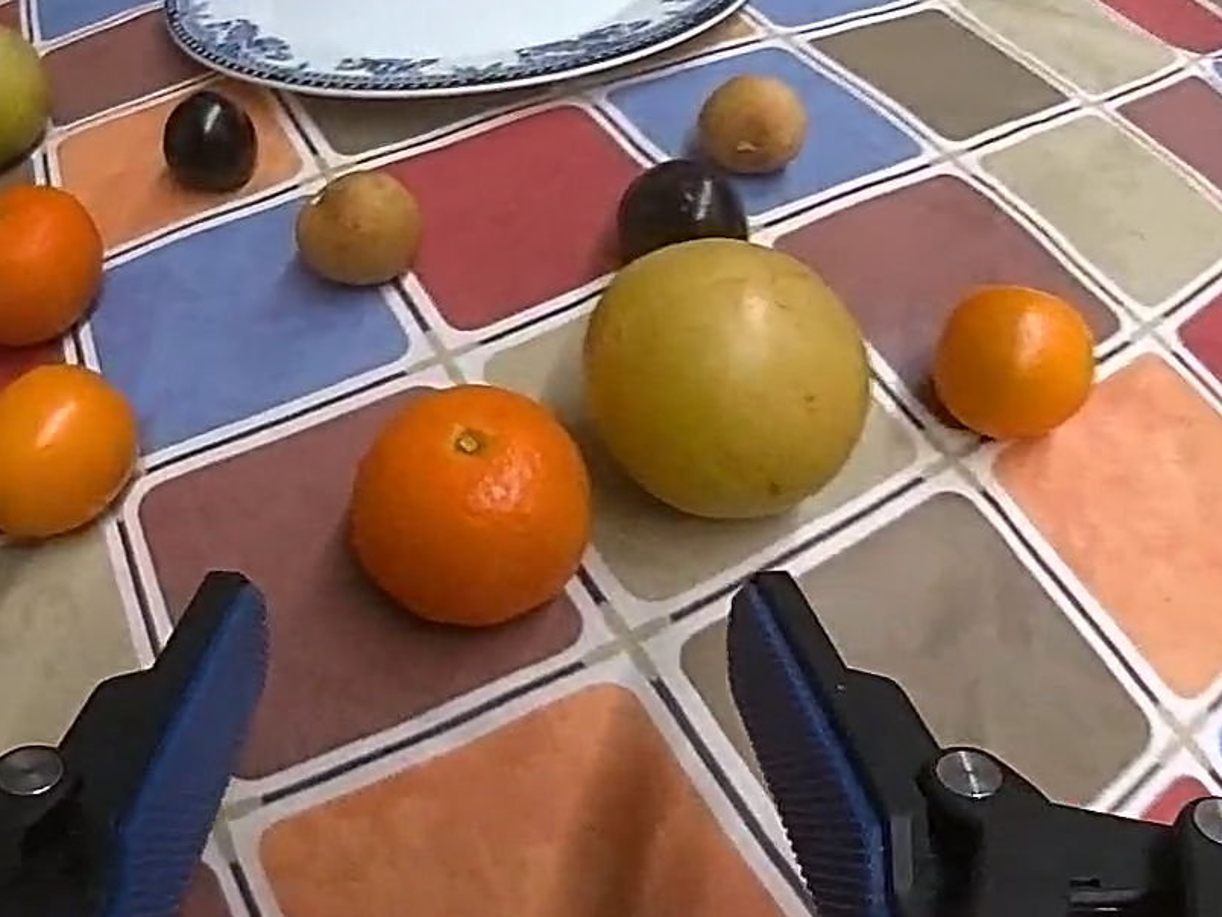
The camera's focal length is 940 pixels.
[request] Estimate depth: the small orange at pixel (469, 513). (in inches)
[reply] 5.5 inches.
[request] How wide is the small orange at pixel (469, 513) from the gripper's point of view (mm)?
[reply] 38 millimetres.
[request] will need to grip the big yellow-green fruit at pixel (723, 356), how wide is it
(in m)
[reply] 0.046 metres.
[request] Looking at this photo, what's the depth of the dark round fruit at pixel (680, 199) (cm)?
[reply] 19.5 centimetres.
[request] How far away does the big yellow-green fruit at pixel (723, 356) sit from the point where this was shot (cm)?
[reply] 14.2 centimetres.
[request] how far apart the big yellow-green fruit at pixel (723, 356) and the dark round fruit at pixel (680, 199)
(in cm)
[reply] 6.2 centimetres.
